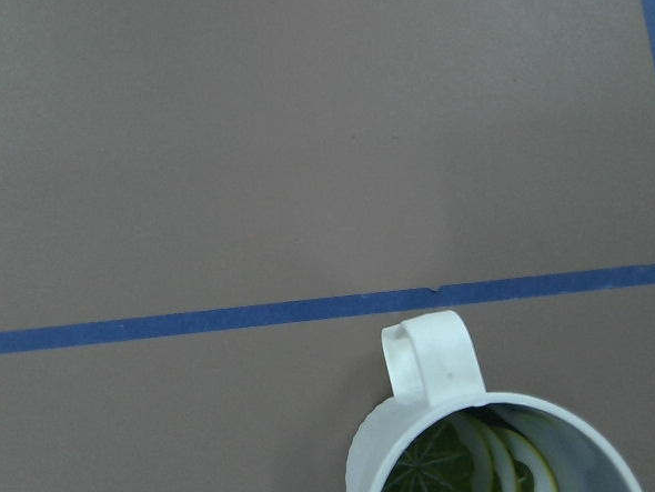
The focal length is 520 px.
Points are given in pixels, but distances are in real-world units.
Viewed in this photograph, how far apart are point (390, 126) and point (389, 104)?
1.1 cm

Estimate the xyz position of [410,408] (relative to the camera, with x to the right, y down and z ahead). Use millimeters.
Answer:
(28, 55, 175)

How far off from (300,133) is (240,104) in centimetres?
3.3

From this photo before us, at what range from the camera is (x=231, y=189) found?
252 millimetres

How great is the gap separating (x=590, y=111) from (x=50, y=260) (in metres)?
0.276

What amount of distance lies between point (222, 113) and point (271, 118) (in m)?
0.024

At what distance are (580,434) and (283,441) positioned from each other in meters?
0.125

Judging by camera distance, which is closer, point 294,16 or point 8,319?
point 8,319

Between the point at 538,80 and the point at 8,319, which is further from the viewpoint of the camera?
the point at 538,80

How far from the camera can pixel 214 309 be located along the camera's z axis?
0.243 meters

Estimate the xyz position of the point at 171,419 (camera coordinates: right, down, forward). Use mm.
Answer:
(-71, 79, 235)

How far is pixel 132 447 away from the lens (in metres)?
0.233

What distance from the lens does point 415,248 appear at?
0.821ft

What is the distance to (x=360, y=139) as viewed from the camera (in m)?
0.258

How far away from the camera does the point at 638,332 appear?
0.810 ft

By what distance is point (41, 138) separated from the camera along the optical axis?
0.830 ft

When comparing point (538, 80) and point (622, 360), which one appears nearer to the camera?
point (622, 360)

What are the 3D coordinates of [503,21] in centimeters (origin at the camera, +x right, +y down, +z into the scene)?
(9.1, -11.6, 26.9)

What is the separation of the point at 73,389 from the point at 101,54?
0.164m

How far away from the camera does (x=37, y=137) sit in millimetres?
253

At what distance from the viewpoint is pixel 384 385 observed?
9.47 inches
